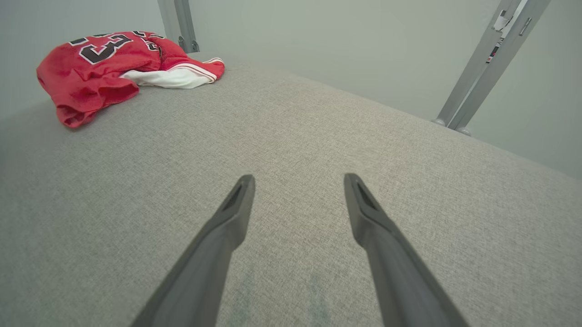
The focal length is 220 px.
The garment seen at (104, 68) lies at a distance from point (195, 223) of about thirty-one centimetres.
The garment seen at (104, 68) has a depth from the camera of thirty-three centimetres.
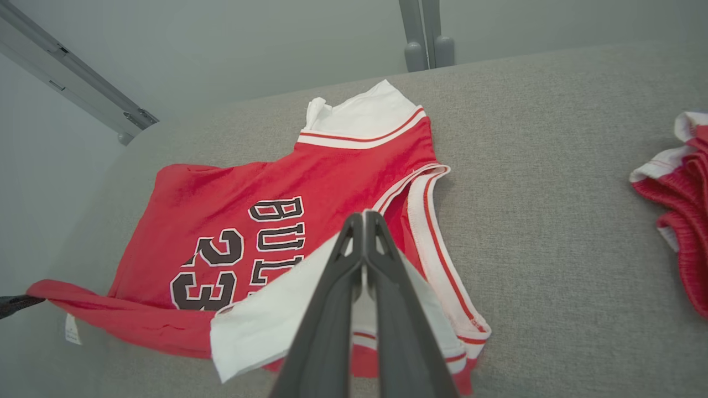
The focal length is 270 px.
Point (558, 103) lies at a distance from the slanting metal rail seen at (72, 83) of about one hundred eighteen centimetres.
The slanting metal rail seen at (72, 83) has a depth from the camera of seventy-seven centimetres.
